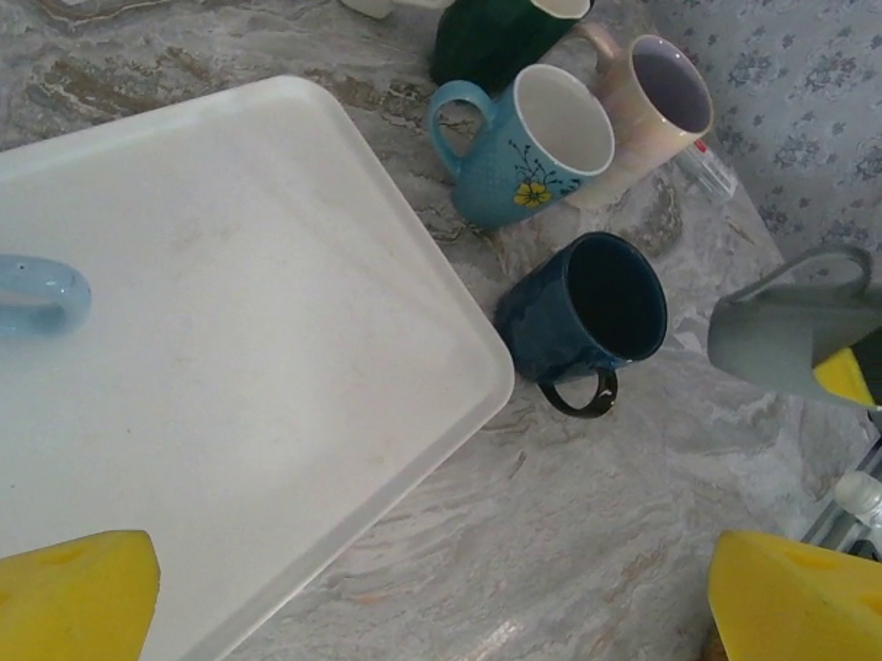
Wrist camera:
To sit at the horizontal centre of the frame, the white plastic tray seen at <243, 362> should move right.
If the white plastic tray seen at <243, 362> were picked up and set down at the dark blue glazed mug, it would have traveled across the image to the right.
